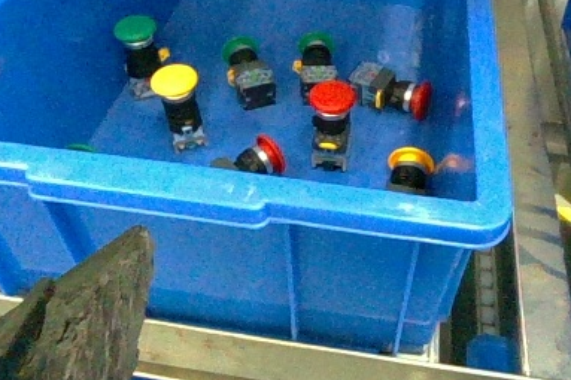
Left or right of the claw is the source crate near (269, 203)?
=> Left.
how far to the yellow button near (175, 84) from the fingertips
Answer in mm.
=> Approx. 438 millimetres.
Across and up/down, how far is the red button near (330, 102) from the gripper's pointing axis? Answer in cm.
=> 1.7 centimetres to the left and 16.7 centimetres down.
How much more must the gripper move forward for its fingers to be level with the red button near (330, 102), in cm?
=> Approx. 37.4 centimetres.
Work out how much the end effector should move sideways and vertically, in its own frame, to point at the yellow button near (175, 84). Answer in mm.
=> 149 millimetres to the left and 154 millimetres down.
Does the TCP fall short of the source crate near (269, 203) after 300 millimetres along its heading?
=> No.
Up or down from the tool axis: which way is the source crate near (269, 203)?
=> Down.
